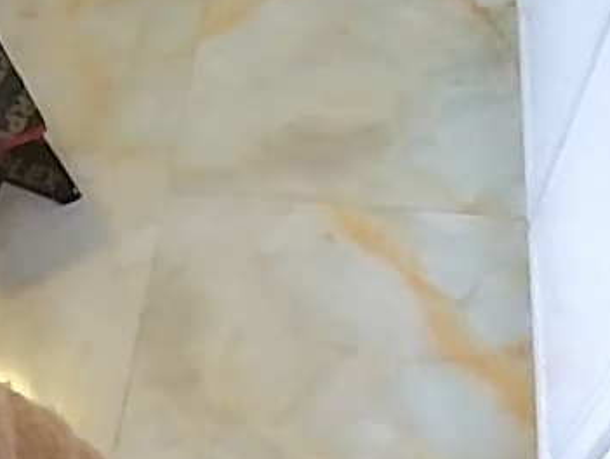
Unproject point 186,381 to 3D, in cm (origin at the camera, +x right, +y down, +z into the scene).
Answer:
(-14.8, 19.1, 124.0)

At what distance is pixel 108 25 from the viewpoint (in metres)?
1.70

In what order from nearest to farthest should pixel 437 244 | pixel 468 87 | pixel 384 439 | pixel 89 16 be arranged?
pixel 384 439 → pixel 437 244 → pixel 468 87 → pixel 89 16

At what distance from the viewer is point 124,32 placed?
1.70 m

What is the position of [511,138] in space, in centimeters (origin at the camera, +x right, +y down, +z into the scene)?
(29.7, -13.1, 143.8)

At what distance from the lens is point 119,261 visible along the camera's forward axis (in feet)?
4.32

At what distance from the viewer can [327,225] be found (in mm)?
1389

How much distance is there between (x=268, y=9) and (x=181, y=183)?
35.4 cm

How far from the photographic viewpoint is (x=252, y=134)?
1.45 m

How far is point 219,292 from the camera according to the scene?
1.31m

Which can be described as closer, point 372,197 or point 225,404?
point 225,404

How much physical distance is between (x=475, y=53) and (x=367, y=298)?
456mm

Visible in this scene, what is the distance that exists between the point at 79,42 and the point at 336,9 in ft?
1.48

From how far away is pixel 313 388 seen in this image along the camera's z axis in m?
1.25

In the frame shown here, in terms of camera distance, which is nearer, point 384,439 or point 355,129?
point 384,439

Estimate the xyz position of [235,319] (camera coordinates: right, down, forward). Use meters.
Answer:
(-0.091, 0.117, 1.295)

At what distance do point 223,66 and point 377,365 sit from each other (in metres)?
0.56

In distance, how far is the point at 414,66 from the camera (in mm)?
1522

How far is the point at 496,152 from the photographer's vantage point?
4.715 ft

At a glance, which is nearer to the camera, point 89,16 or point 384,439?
point 384,439

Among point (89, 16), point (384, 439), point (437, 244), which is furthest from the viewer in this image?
point (89, 16)

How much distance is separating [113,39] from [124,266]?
540mm

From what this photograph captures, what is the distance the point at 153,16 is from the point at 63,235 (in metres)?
0.55
